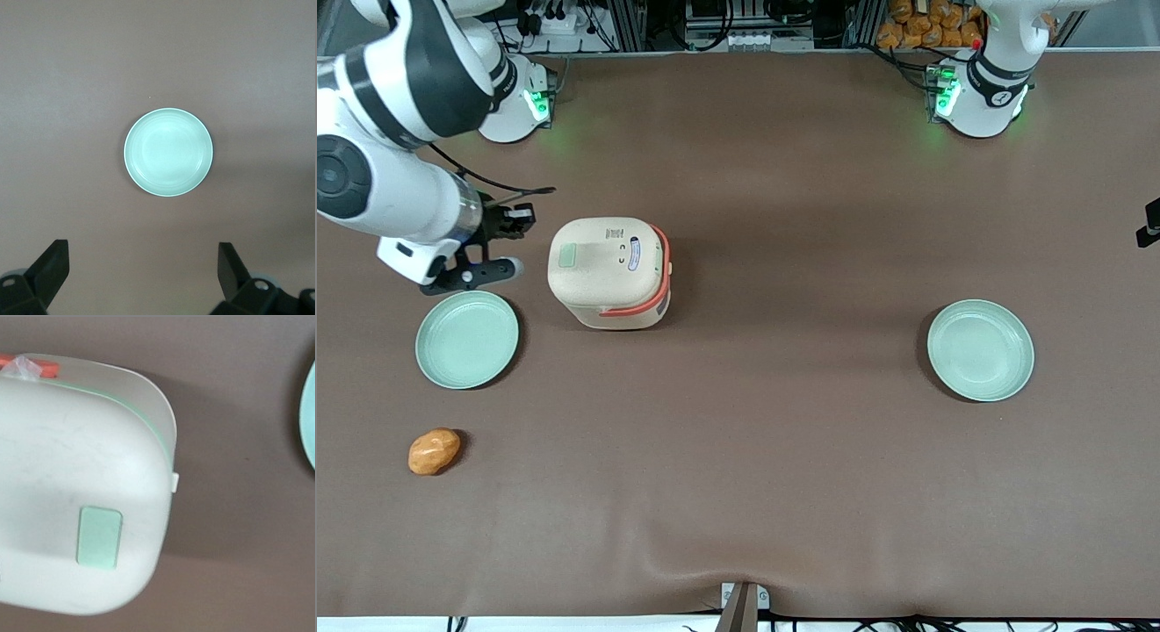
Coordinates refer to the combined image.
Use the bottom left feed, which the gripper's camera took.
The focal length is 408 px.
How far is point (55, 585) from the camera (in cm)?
27.6
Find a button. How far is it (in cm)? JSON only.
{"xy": [100, 537], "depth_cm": 25.5}
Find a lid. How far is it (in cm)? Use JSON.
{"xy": [19, 486], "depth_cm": 24.3}
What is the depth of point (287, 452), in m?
0.41
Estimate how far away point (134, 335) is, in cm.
37.0
